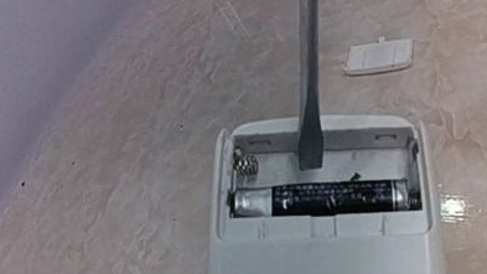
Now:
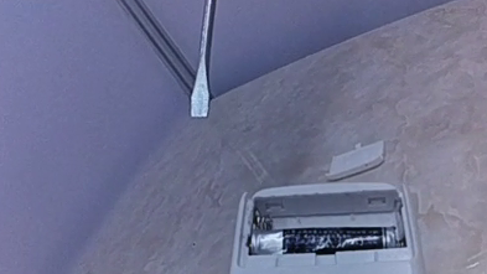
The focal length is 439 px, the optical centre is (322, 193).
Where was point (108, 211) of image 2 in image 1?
[79, 73]
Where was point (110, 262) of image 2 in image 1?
[83, 136]
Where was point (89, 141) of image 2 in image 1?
out of view
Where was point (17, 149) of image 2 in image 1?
out of view
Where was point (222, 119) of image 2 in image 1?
out of view
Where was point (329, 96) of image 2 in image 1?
out of view
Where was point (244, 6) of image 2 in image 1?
out of view
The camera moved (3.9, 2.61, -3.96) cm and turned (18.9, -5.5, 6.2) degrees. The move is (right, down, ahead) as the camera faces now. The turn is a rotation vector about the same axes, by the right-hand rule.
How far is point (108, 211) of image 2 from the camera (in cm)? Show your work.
Same point in image 1: (79, 73)
Lens distortion: too large to triangulate
Estimated depth ≈ 64.3 cm
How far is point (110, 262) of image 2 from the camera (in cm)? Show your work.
Same point in image 1: (83, 136)
Lens distortion: too large to triangulate
Estimated depth ≈ 49.0 cm
